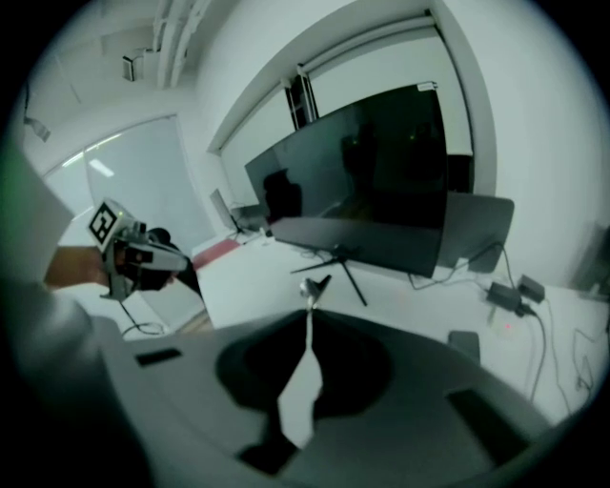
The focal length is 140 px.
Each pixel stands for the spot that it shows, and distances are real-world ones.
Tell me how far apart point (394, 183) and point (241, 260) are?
840 millimetres

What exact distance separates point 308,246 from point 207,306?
50.9 centimetres

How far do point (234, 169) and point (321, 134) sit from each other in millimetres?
1530

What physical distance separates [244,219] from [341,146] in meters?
1.263

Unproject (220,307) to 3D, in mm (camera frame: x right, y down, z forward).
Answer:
(-352, 264, 490)

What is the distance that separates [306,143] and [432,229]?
32.0cm

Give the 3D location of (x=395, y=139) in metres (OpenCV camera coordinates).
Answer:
(0.140, -0.166, 0.183)

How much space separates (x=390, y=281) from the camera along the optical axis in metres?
0.410

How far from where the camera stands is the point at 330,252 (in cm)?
45.3

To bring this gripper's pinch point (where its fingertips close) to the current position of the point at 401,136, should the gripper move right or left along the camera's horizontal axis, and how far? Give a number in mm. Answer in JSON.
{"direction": "right", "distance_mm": 155}

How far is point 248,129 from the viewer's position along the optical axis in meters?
0.967

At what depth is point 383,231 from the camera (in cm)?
29.1

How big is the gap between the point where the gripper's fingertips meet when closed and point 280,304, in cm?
38.7

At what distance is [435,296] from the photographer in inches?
12.05

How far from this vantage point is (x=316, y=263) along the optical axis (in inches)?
23.70

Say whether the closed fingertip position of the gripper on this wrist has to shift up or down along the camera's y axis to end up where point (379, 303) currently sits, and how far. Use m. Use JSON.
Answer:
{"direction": "down", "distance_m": 0.120}

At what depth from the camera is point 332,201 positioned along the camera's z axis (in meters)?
0.341

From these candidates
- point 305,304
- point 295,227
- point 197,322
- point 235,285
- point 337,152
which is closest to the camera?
point 337,152

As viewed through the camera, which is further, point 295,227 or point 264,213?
point 264,213

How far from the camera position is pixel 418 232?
23.7cm

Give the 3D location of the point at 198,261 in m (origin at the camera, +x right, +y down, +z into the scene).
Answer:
(-0.904, 0.166, 1.002)

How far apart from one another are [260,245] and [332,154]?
0.797 metres

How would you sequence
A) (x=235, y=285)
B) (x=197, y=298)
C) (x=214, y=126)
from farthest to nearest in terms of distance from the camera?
1. (x=197, y=298)
2. (x=214, y=126)
3. (x=235, y=285)

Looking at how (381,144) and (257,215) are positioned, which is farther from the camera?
(257,215)

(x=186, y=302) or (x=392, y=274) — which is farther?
(x=186, y=302)

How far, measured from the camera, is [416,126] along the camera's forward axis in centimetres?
15.0

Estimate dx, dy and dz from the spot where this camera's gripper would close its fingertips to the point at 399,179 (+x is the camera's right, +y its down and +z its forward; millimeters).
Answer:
(166, -161, 108)
